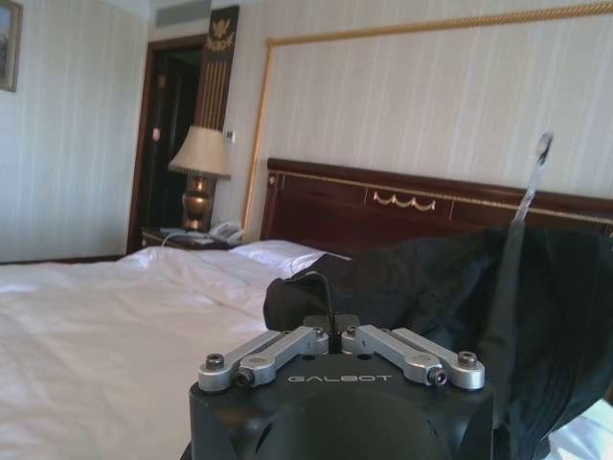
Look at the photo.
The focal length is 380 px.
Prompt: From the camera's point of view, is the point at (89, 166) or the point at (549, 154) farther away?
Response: the point at (89, 166)

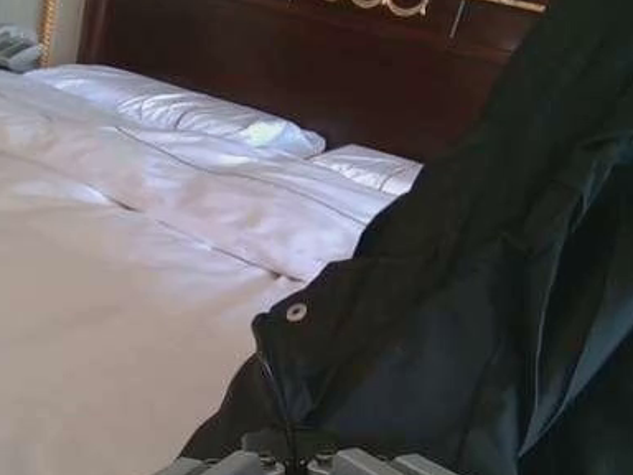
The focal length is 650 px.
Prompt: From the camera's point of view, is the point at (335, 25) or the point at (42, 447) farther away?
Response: the point at (335, 25)

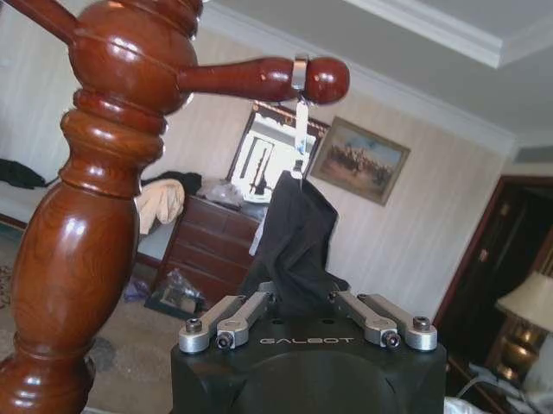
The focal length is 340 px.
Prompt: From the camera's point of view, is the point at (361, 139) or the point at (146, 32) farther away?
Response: the point at (361, 139)

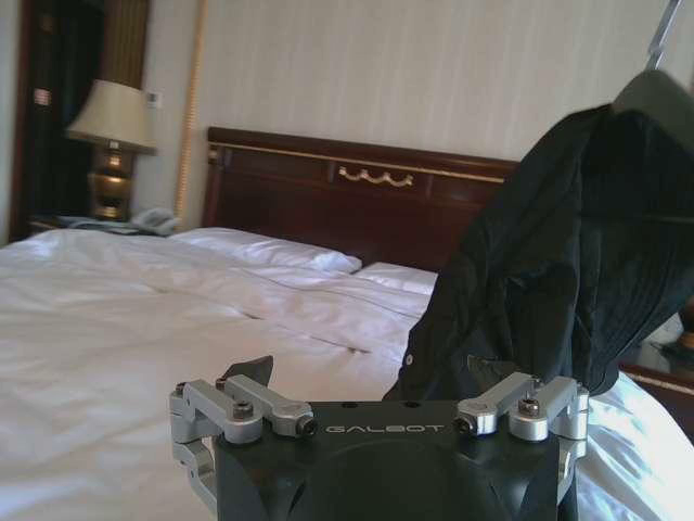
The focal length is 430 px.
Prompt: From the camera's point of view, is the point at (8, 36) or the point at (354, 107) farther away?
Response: the point at (8, 36)

